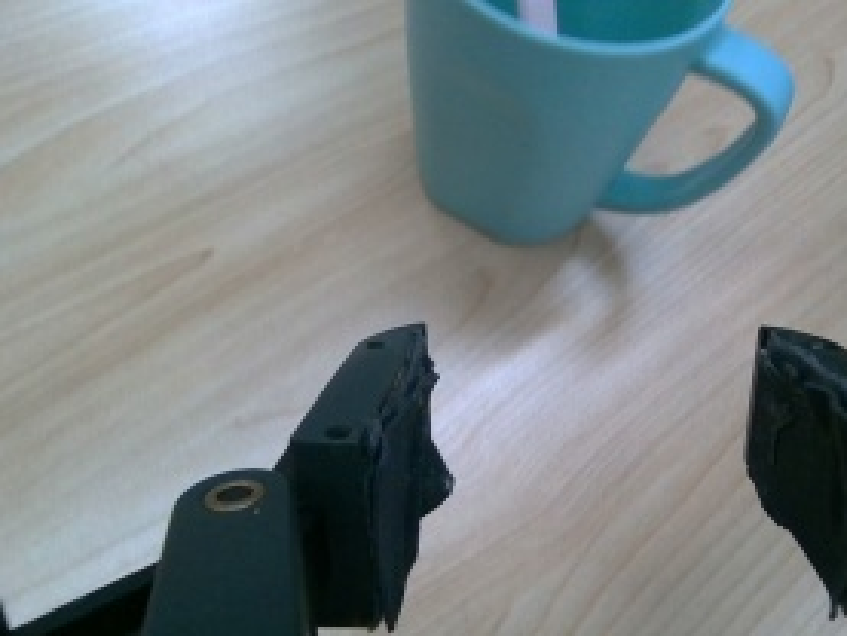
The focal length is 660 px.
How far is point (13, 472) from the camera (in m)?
0.188
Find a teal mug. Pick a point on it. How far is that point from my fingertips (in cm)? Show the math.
Where the fingertips would meet: pixel (586, 405), depth ≈ 11.2 cm
Teal mug: pixel (542, 102), depth ≈ 17.4 cm
Ahead = object depth - fingertip depth = 17.4 - 11.2 = 6.2 cm
Right of the fingertips ≈ -0.5 cm
Down from the fingertips ≈ -7.6 cm
Total distance = √(ahead² + right² + down²) = √(6.2² + (-0.5)² + (-7.6)²) = 9.8 cm
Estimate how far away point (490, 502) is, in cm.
21.0
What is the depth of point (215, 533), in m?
0.065
